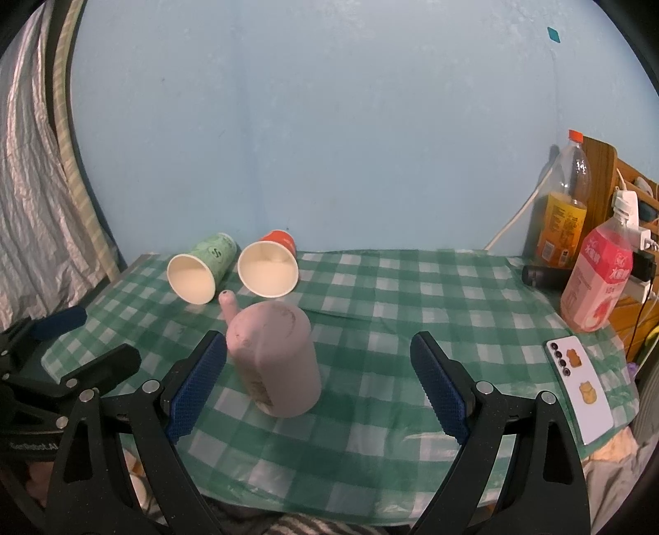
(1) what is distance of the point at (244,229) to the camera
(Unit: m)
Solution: Roughly 0.478 m.
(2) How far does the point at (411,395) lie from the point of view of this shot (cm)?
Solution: 21.8 cm from the camera.
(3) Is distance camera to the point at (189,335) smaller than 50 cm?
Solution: yes
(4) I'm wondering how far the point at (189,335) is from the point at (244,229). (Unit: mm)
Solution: Estimated: 240 mm.
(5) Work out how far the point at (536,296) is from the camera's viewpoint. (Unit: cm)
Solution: Roughly 29.4 cm from the viewpoint.
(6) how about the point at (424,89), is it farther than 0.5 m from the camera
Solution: no
